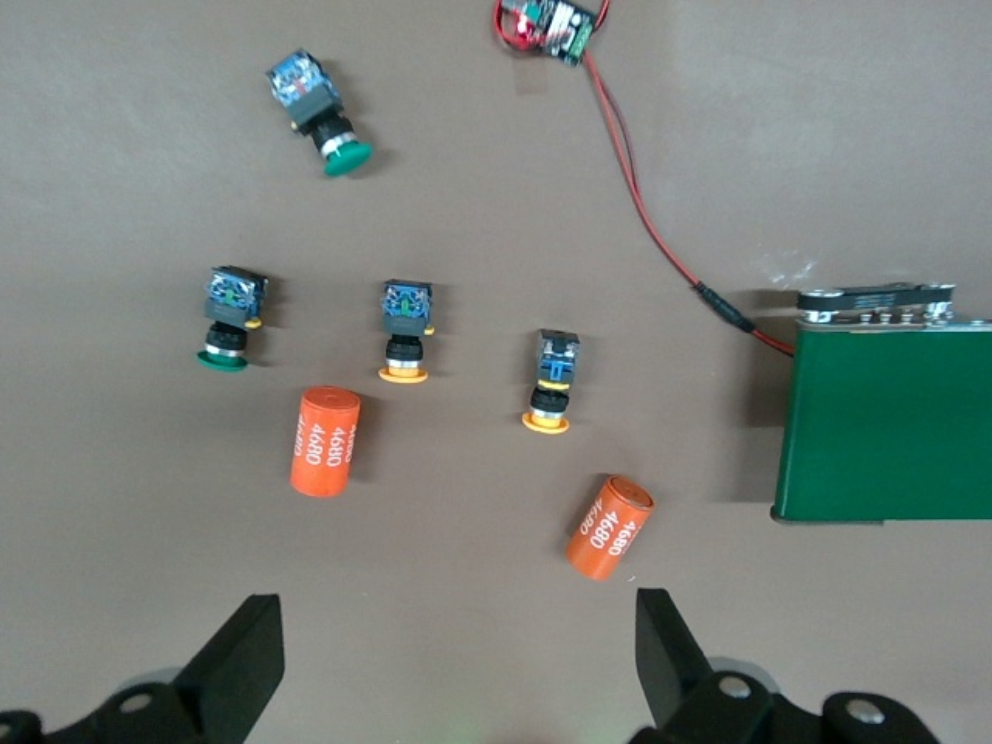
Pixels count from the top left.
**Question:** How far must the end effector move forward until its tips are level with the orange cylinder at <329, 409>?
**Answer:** 30.6 cm from the fingertips.

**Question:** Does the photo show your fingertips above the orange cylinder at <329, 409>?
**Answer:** No.

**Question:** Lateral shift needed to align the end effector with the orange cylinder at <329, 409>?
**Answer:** Roughly 12.4 cm to the left for the orange cylinder at <329, 409>.

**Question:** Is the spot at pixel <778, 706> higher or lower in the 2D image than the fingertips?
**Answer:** The spot at pixel <778, 706> is lower in the 2D image.

